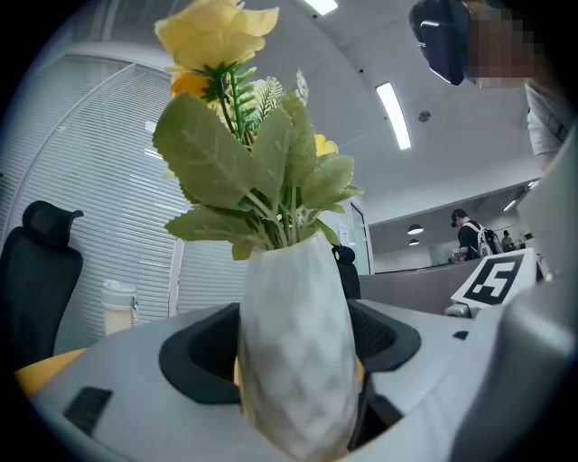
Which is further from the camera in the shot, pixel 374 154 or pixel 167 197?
pixel 374 154

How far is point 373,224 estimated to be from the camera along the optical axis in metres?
2.860

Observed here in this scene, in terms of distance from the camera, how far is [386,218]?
2.650 meters

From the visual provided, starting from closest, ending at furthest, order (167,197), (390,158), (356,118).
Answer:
(167,197), (356,118), (390,158)

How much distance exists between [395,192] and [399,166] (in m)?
0.661

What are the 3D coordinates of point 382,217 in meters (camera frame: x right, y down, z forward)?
(2.060, -0.322, 2.721)

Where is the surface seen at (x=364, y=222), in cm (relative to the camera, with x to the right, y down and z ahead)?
(168.6, -22.4, 289.9)

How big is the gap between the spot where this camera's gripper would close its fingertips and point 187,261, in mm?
654

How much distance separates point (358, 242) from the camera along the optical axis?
7.718 feet

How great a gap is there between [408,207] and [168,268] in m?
3.642

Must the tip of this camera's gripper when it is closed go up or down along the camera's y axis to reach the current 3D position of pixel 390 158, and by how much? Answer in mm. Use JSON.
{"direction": "up", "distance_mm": 1756}

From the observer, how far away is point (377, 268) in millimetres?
5668

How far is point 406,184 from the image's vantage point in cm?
246.2

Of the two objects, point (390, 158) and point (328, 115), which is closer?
point (328, 115)

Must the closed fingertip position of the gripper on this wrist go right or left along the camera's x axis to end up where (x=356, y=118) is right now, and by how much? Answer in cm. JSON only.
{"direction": "right", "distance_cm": 117.1}

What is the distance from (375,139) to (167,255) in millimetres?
3451

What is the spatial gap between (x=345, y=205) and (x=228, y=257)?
196.9 centimetres

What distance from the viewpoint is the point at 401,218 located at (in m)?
2.505

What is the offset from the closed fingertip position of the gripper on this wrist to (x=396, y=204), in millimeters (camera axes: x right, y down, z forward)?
(2346, -673, 2437)

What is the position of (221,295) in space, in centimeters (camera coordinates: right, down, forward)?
(-35.2, 32.3, 61.0)

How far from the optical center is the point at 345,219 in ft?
6.514

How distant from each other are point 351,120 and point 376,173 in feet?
5.290

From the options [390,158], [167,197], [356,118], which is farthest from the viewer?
[390,158]

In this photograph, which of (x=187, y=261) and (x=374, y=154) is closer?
(x=187, y=261)

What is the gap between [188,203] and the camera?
582 millimetres

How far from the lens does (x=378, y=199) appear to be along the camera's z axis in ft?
9.456

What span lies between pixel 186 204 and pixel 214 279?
15.82 inches
